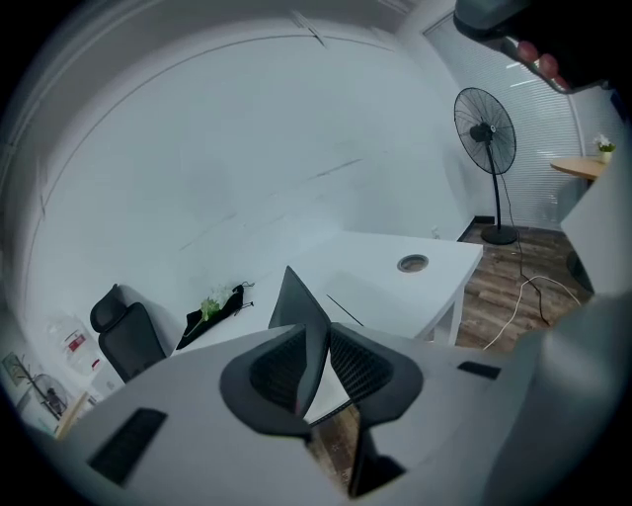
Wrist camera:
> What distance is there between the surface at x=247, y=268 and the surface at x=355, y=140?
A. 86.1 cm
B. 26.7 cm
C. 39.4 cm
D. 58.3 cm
A.
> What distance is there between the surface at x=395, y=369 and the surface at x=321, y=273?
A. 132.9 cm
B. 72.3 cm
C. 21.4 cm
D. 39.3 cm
D.
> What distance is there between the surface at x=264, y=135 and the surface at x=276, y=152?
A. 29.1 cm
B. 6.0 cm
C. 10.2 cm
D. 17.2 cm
C.
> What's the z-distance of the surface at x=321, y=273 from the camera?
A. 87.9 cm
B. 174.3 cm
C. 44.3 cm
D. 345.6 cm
C.
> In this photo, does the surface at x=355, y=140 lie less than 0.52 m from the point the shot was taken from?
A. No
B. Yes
A.
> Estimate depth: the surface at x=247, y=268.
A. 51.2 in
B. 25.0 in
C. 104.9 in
B.
